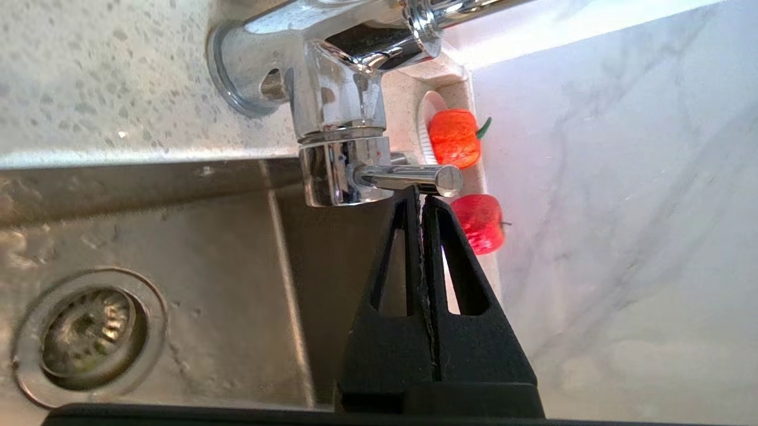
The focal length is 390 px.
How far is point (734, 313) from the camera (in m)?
0.446
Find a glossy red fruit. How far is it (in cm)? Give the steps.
Position in the image: (477, 209)
Endpoints: (470, 194), (496, 248)
Size in the image = √((496 - 470)² + (248 - 194)²) = 60 px
Real size ≈ 7.5 cm
Depth = focal length × real size / size in the image = 390 × 7.5 / 60 = 48.8 cm
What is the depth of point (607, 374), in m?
0.513
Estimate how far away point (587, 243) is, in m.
0.505
